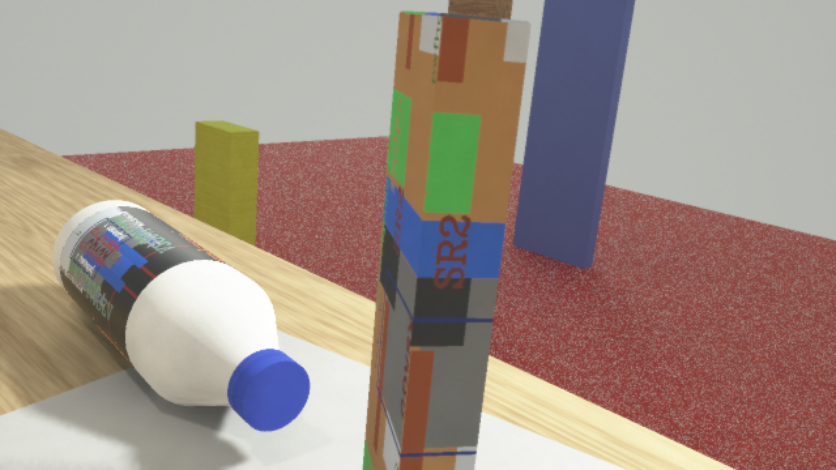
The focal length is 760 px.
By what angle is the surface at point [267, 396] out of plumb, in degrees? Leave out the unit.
0
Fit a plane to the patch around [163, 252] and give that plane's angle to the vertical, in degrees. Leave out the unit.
77
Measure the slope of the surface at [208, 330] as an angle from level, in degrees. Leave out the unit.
45
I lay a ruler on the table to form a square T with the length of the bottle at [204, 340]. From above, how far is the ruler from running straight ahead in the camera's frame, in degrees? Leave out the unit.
51
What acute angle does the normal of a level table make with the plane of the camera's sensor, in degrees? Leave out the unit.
16
